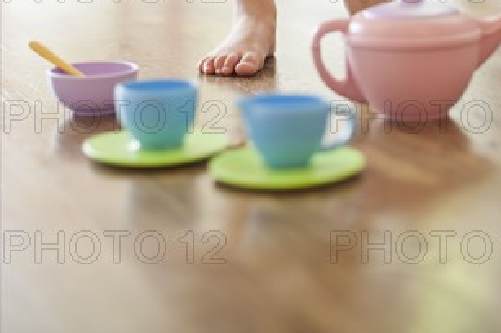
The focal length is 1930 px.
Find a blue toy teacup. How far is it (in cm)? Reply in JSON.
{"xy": [294, 126], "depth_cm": 148.8}
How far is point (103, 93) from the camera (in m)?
1.762
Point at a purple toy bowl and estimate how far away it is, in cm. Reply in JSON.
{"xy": [92, 85], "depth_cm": 175.2}
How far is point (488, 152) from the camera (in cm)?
159.7
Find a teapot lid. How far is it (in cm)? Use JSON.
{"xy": [413, 23], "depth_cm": 166.8}
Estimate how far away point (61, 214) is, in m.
1.461
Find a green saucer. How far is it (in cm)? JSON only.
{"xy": [284, 180], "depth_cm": 148.7}
